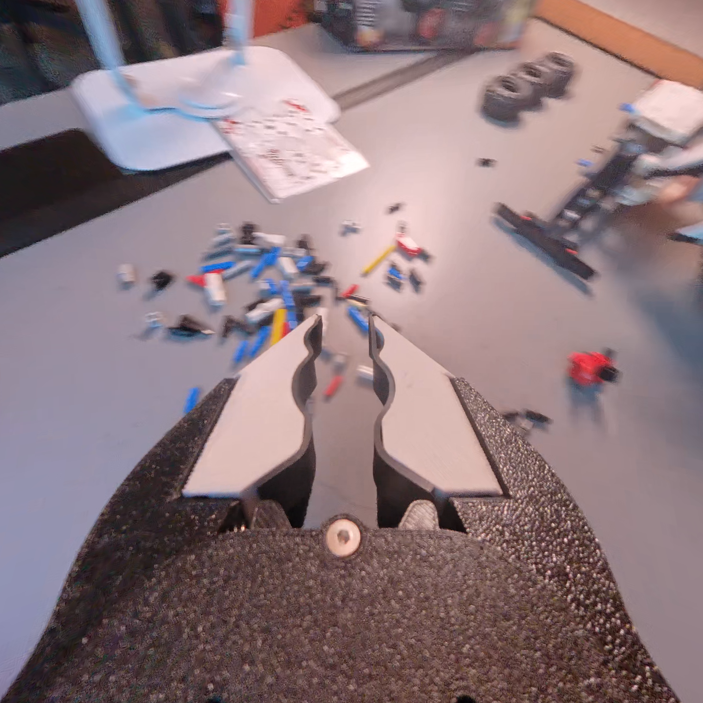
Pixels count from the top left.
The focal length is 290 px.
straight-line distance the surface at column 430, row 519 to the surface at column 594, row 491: 19.4 cm
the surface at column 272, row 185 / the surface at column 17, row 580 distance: 30.1 cm
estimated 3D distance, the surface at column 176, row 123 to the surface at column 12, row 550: 34.7 cm
